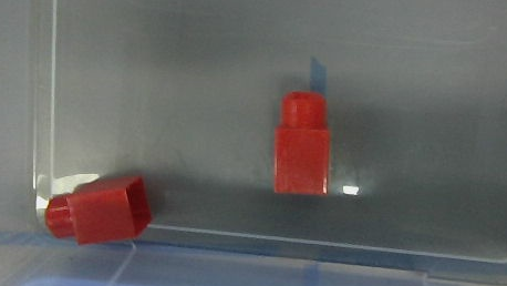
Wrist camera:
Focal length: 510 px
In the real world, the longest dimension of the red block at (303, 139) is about 5.8 centimeters.
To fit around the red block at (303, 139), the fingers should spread 3.0 centimeters.
